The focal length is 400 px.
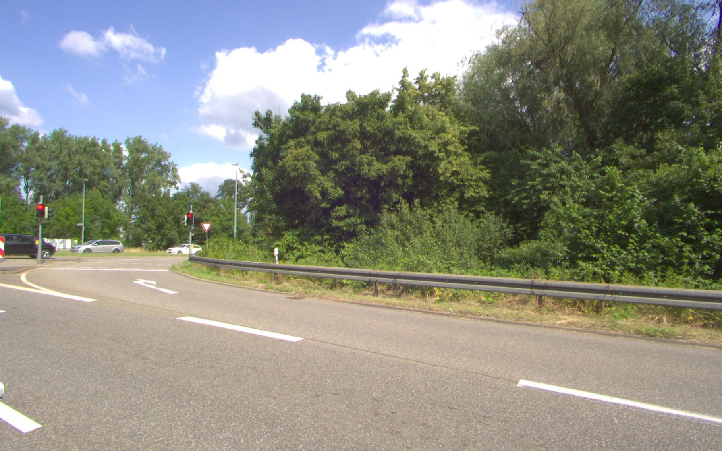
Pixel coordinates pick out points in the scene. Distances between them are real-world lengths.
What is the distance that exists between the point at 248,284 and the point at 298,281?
1702 millimetres

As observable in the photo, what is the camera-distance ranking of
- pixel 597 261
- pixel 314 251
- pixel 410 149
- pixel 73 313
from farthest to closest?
pixel 410 149
pixel 314 251
pixel 597 261
pixel 73 313

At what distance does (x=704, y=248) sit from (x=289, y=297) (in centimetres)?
1036

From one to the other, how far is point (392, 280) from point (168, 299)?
5479 millimetres

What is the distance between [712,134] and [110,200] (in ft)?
294

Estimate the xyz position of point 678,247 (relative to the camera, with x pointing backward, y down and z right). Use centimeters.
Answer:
(-961, 51, 761)

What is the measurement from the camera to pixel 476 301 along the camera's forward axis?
944 cm

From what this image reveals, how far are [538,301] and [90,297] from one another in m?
10.2

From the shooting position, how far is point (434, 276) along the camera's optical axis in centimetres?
932

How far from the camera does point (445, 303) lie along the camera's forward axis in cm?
932

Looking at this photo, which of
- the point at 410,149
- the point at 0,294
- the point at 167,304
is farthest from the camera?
the point at 410,149

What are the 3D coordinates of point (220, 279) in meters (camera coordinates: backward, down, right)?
(-14.26, 1.89, -5.11)

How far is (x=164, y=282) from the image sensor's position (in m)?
13.1

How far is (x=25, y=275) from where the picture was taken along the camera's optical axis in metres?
13.3

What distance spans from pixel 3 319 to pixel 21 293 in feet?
12.1

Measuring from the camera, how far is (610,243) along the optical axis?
10.7 meters

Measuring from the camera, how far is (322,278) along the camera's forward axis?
1281 centimetres

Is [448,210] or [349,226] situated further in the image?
[448,210]

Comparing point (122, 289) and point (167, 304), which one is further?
point (122, 289)

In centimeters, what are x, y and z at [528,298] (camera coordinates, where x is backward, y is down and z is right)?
(-926, 163, 388)

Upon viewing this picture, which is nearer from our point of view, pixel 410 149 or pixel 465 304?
pixel 465 304

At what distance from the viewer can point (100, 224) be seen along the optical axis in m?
76.9

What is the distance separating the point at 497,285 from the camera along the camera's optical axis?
28.2ft
